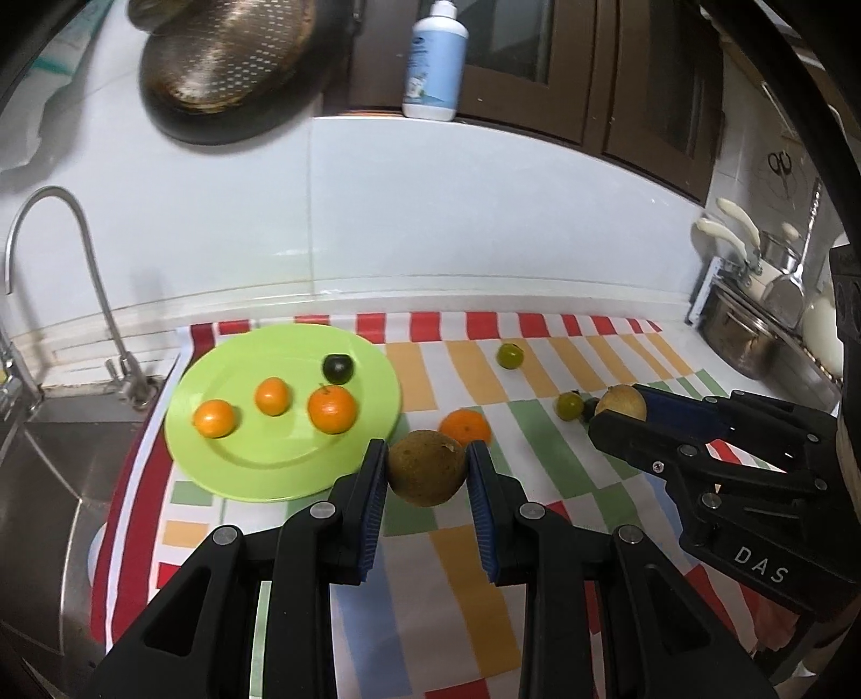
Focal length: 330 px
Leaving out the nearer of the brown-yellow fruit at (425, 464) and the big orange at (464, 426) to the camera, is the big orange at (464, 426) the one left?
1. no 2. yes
2. yes
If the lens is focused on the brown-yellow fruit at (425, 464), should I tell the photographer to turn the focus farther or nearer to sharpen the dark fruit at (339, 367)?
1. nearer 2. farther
2. farther
